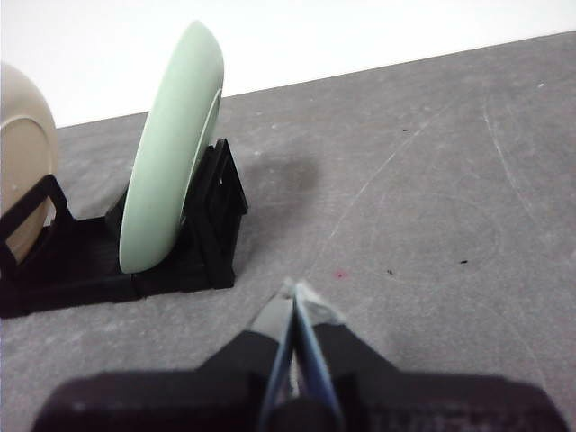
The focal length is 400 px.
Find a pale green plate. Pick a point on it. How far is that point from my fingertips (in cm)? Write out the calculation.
Where the fingertips would meet: pixel (294, 292), depth: about 13.4 cm
Pale green plate: pixel (181, 121), depth: about 23.8 cm
Forward = object depth - fingertip depth = 23.8 - 13.4 = 10.4 cm
Right of the fingertips: about -6.7 cm
Down from the fingertips: about -8.1 cm
Distance = sqrt(forward^2 + right^2 + down^2) = sqrt(10.4^2 + (-6.7)^2 + (-8.1)^2) = 14.8 cm
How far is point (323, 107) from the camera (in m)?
0.613
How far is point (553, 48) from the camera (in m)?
0.628
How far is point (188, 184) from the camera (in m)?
0.268
